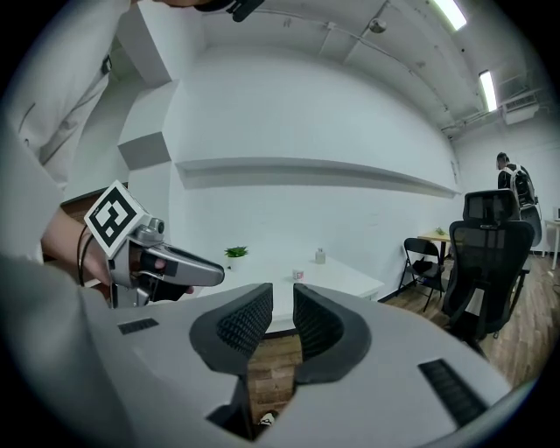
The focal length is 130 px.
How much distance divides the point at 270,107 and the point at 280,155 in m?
0.447

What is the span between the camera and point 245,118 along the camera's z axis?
813 millimetres

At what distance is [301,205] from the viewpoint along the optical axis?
1.043 meters

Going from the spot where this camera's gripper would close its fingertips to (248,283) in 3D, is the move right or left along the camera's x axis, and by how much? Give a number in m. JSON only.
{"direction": "left", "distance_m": 0.157}

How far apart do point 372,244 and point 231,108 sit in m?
1.735

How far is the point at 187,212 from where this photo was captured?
88.2cm

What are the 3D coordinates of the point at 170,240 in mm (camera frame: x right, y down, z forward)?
(-696, 125, 684)

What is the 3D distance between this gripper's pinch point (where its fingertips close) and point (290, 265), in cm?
78.4

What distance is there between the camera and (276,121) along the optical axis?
85.3cm

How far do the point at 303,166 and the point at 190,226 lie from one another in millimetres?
1011

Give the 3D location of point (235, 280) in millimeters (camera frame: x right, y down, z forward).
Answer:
(-244, 324, 657)

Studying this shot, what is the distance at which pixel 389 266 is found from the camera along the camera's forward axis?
1.226 meters

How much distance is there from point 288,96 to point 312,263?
1350 mm

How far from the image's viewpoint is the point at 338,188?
111.1cm

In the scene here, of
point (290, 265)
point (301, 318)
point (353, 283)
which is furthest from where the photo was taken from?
point (290, 265)

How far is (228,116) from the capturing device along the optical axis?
2.594 feet

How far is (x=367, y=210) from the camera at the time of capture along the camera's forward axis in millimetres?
1169

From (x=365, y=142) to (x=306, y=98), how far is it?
0.662 m

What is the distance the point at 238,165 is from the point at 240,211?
34.9 centimetres

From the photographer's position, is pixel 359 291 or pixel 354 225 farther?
pixel 354 225

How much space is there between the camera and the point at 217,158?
0.781 meters

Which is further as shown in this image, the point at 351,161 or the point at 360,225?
the point at 360,225

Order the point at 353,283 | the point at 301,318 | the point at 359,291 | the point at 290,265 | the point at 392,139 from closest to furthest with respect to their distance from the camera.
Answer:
the point at 301,318
the point at 359,291
the point at 353,283
the point at 290,265
the point at 392,139

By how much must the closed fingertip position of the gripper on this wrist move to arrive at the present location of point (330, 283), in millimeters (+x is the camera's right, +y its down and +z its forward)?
(236, 245, 457)

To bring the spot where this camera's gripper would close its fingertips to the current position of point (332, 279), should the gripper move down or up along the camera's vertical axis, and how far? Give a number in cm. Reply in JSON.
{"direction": "down", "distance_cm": 24.4}

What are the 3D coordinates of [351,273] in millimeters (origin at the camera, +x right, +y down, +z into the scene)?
(380, 288, 641)
